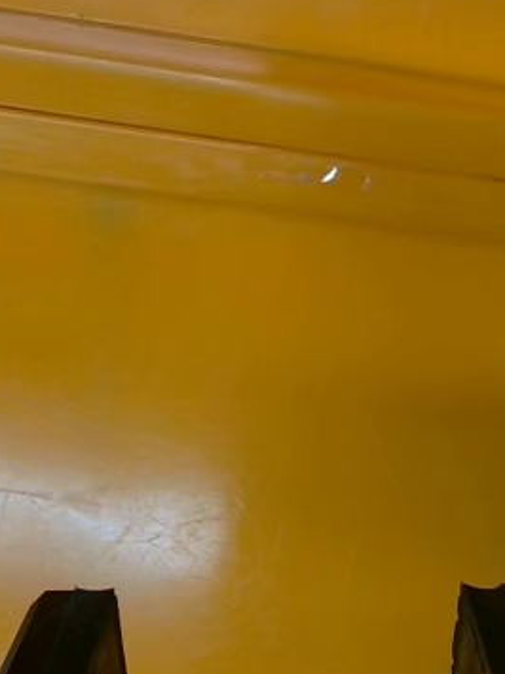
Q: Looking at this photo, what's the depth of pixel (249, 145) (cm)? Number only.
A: 17
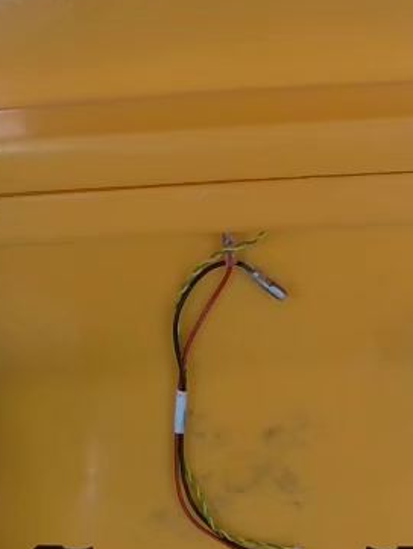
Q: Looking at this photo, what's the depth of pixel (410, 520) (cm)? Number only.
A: 28
